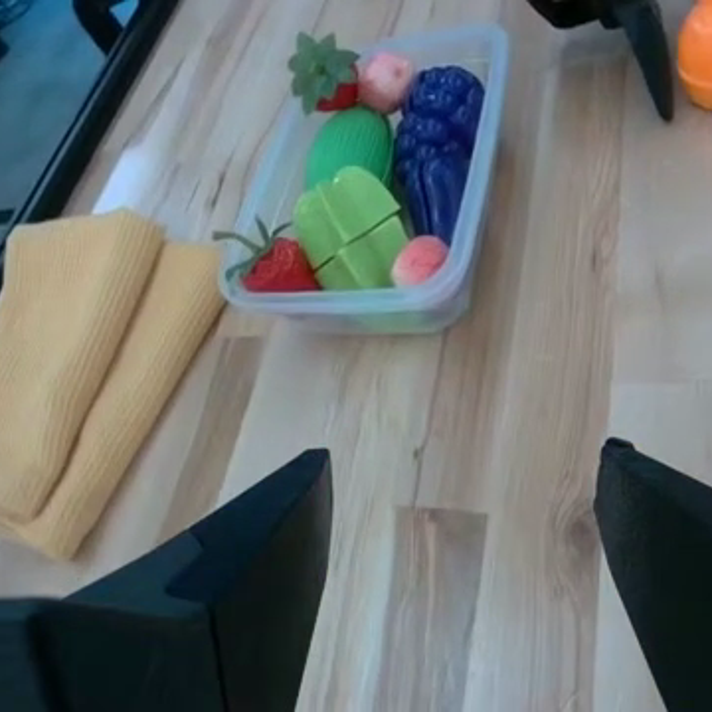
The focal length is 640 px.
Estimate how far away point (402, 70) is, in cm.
33.2
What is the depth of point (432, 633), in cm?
24.1
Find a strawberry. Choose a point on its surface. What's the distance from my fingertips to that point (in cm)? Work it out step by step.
Where the fingertips would meet: at (459, 475), depth ≈ 11.0 cm
Strawberry: at (277, 269), depth ≈ 28.5 cm
Ahead = object depth - fingertip depth = 28.5 - 11.0 = 17.5 cm
Right of the fingertips ≈ -6.4 cm
Down from the fingertips ≈ -6.0 cm
Total distance = √(ahead² + right² + down²) = √(17.5² + (-6.4)² + (-6.0)²) = 19.6 cm
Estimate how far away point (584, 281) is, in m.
0.291
